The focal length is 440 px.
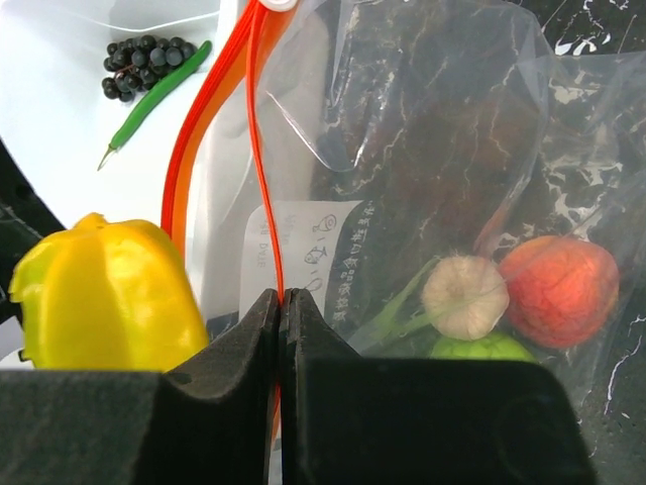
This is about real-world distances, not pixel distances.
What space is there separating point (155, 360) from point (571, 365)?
271 millimetres

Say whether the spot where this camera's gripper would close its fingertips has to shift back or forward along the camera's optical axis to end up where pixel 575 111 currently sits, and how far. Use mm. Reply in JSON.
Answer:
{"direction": "forward", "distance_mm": 140}

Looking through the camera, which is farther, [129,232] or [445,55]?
[445,55]

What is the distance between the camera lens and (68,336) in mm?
115

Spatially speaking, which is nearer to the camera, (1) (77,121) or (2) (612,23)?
(2) (612,23)

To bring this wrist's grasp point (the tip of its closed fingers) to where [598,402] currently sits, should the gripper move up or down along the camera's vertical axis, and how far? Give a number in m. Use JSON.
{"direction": "down", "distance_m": 0.082}

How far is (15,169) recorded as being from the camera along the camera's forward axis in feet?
0.556

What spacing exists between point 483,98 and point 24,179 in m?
0.319

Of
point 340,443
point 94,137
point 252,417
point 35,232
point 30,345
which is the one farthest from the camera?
point 94,137

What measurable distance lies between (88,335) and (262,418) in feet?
0.188

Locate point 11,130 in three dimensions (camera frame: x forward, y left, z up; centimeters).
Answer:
(51.5, 38.0, 13.6)

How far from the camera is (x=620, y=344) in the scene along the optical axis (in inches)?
10.75

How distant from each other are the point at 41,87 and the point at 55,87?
0.015 metres

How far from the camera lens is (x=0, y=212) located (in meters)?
0.158

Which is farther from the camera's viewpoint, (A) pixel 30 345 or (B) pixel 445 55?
(B) pixel 445 55

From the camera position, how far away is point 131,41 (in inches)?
20.00

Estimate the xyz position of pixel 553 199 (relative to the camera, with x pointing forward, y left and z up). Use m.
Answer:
(0.296, -0.153, 0.029)

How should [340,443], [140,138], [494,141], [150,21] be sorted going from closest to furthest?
[340,443], [494,141], [150,21], [140,138]

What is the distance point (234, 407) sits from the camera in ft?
0.198

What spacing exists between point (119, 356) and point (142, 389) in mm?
96

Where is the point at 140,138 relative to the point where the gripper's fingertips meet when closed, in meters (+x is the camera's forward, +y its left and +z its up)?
(0.402, 0.220, 0.151)

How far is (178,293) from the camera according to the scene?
120mm

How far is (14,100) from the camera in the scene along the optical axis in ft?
1.680

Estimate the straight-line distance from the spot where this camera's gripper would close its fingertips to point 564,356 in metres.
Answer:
0.229

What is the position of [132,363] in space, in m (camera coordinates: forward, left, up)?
(0.120, 0.053, -0.034)

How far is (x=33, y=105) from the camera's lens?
52.8 centimetres

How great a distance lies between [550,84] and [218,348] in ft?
0.980
